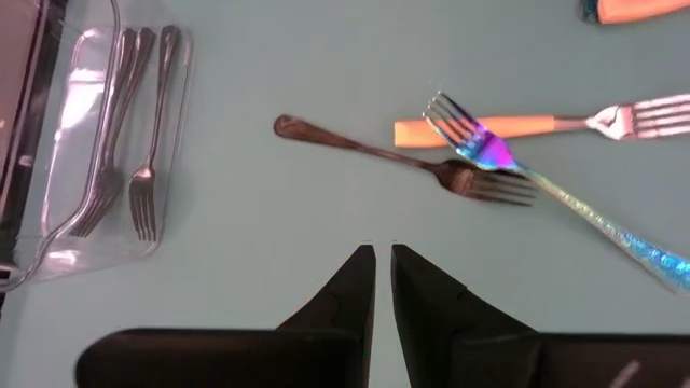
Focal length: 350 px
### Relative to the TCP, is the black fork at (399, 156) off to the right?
yes

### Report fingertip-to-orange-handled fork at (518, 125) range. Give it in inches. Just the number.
7

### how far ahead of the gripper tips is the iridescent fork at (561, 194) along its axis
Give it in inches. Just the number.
5

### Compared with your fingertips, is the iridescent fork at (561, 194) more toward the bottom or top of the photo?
top

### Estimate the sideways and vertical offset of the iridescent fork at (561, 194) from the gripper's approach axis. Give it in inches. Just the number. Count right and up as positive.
(5, -1)

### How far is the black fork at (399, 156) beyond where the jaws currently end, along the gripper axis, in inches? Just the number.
7

